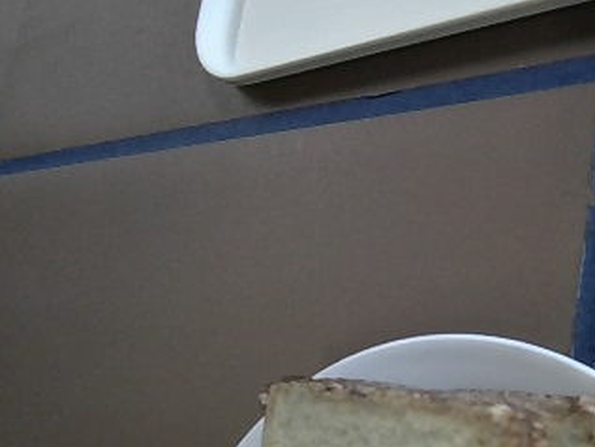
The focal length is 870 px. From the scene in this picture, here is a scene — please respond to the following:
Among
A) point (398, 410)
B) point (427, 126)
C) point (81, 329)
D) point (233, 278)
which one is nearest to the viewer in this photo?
point (398, 410)

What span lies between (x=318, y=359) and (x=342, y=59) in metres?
0.119

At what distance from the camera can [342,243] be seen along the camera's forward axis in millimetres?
329

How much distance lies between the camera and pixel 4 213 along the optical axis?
0.509 m

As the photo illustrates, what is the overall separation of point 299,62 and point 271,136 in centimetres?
3.4

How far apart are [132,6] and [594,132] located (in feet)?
0.963

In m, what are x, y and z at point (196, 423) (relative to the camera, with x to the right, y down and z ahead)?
(-0.041, 0.081, 0.350)

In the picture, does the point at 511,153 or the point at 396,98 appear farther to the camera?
the point at 396,98

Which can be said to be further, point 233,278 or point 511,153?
point 233,278

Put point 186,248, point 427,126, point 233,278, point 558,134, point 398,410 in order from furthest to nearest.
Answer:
point 186,248
point 233,278
point 427,126
point 558,134
point 398,410

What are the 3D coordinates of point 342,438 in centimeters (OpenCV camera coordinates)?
(1.0, 4.7, 18.5)

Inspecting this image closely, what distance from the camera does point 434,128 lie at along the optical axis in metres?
0.317

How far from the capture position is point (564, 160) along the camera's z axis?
27.6 cm

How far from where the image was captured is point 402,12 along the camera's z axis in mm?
345

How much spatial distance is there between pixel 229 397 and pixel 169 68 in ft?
0.592

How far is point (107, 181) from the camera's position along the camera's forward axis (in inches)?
17.71

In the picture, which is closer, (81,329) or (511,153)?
(511,153)

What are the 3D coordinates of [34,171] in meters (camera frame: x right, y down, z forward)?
(-0.144, -0.028, 0.500)

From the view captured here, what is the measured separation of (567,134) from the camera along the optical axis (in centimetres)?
27.8

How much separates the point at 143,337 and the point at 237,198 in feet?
0.248

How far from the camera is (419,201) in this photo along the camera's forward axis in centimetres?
31.0

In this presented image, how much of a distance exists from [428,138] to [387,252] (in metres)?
0.045

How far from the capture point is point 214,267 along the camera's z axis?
1.225 feet
